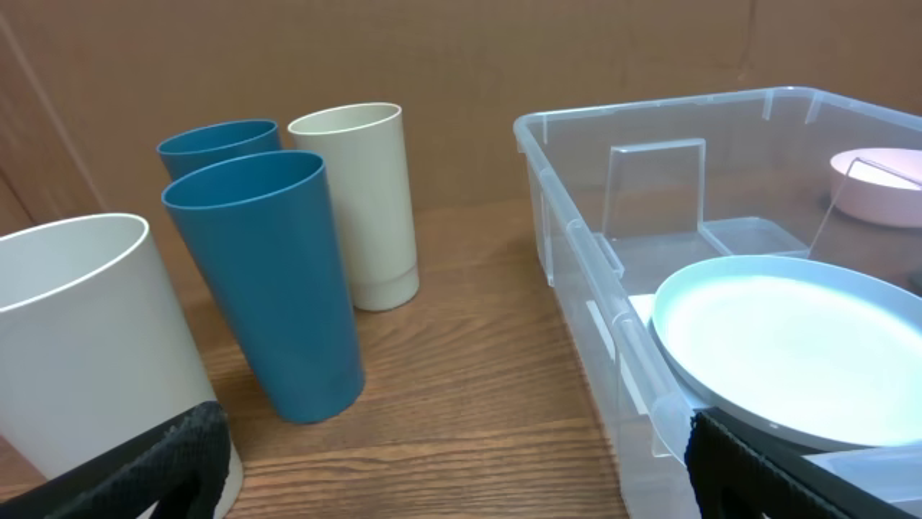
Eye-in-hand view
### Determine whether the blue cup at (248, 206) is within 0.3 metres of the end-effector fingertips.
Yes.

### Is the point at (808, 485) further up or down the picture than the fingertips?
Down.

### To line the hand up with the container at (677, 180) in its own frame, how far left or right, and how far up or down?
Right by 20.6 centimetres and down by 5.6 centimetres.

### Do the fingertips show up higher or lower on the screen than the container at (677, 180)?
Lower.

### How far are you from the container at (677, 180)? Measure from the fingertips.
About 42.3 centimetres.

